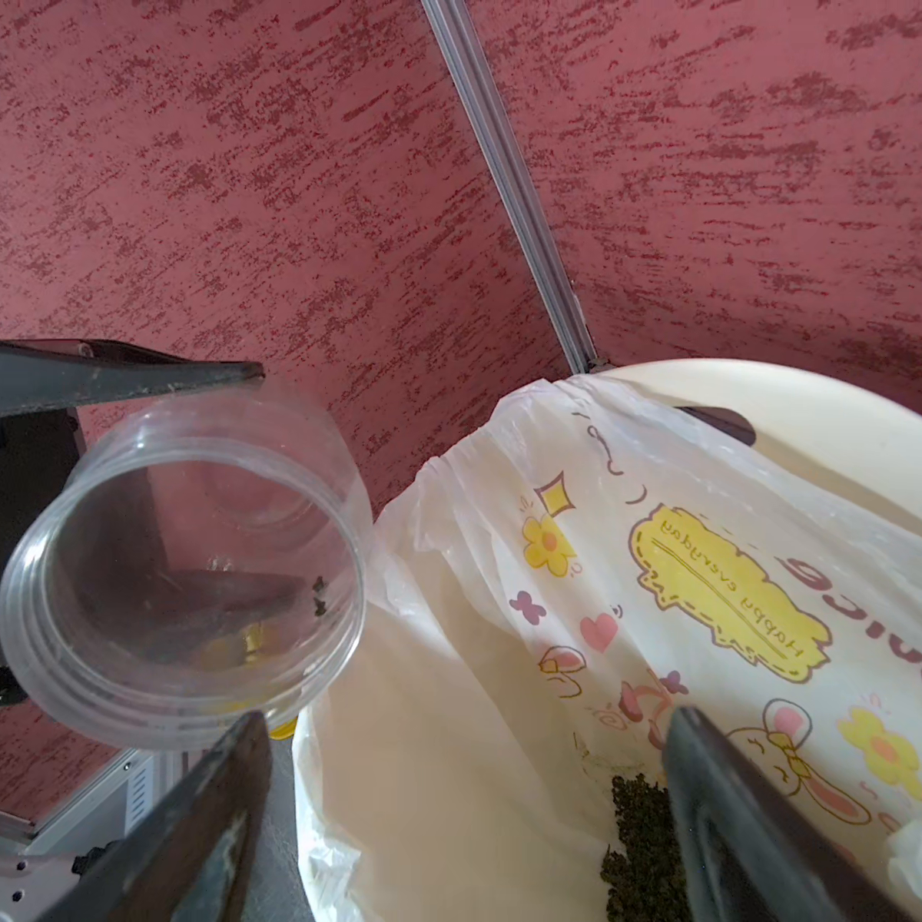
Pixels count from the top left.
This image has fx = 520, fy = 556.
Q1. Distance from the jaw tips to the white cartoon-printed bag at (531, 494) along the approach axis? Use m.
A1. 0.190 metres

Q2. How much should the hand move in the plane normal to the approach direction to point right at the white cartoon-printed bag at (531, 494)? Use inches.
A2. 1.5 inches right, then 2.5 inches down

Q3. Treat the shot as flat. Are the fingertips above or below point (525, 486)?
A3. below

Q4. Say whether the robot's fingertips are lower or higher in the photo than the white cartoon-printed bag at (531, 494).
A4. lower

